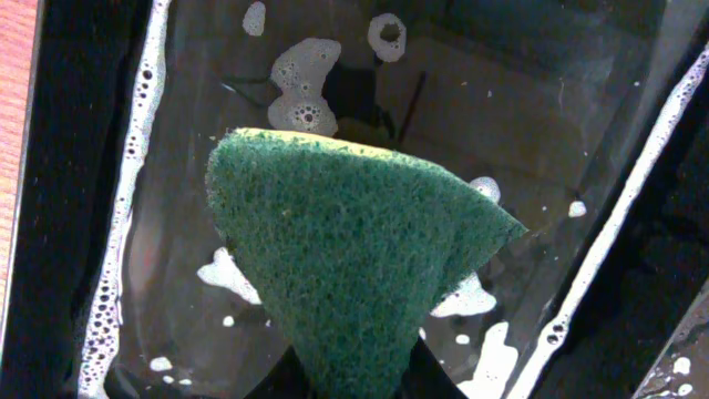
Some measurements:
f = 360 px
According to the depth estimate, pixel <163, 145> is 116 mm from the camera.
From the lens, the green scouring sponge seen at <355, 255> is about 66 mm away.
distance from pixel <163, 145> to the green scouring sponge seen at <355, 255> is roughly 85 mm
